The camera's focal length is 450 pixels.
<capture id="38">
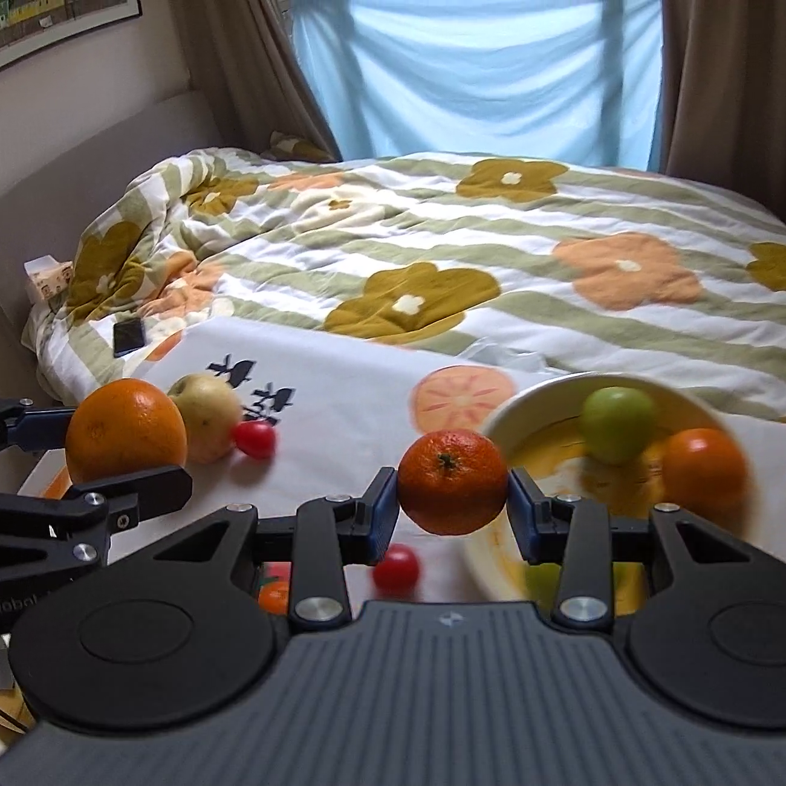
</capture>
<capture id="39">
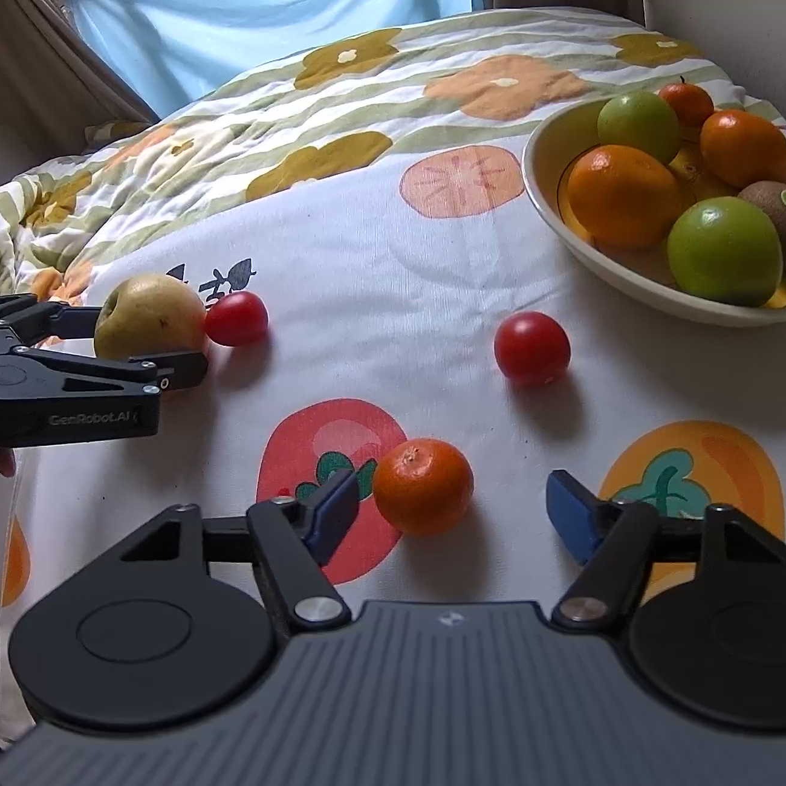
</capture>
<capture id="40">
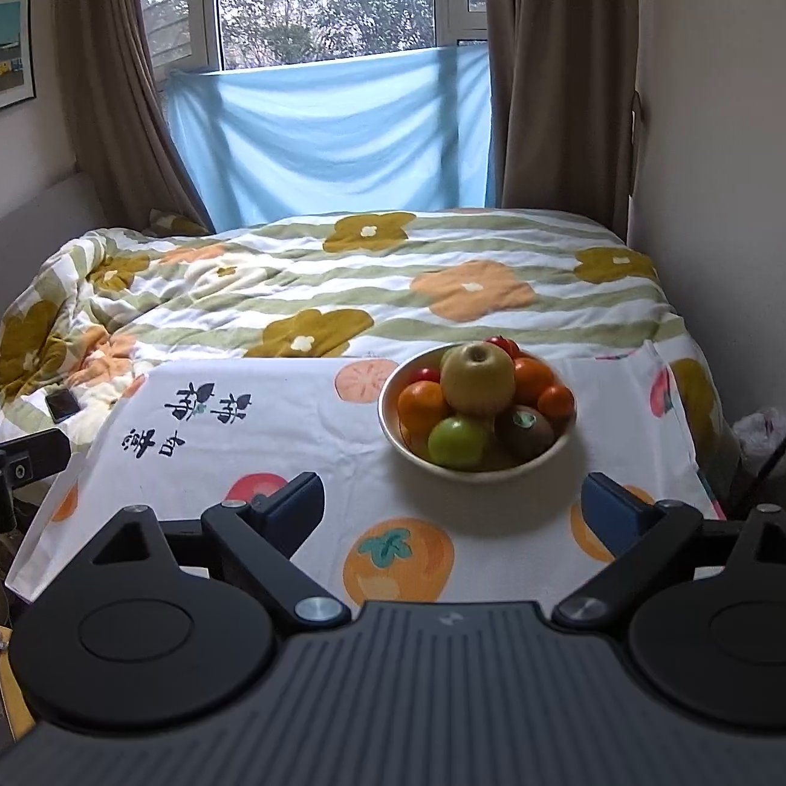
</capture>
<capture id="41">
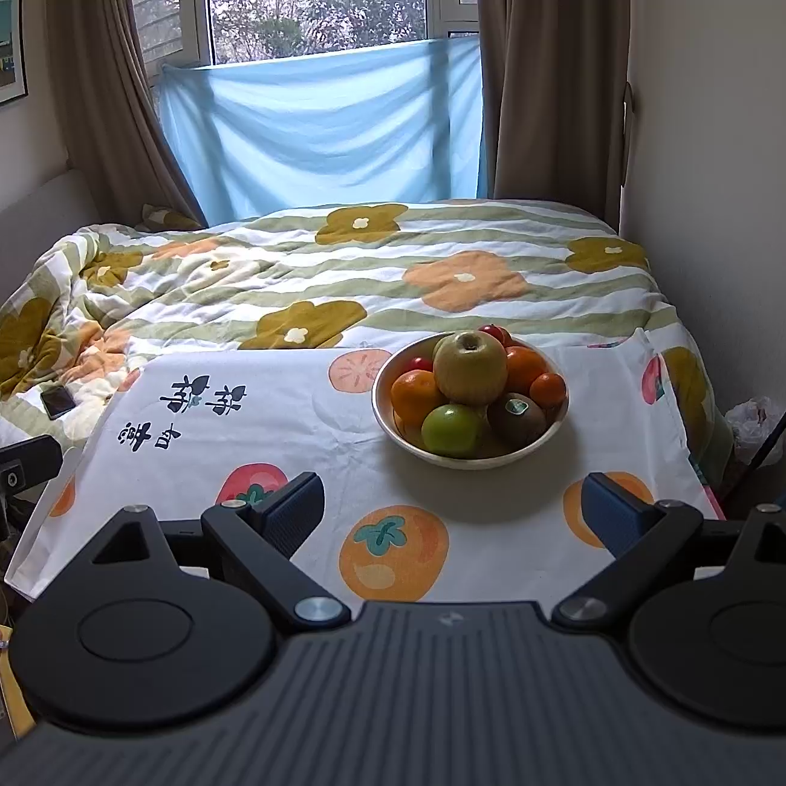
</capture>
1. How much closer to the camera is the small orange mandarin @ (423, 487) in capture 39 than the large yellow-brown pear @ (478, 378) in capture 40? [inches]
9.8
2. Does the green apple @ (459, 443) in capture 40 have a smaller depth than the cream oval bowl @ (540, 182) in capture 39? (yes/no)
No
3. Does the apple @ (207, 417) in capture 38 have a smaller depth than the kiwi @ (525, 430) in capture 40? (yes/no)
Yes
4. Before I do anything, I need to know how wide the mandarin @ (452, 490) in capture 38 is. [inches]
1.2
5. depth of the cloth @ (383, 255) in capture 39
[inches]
10.0
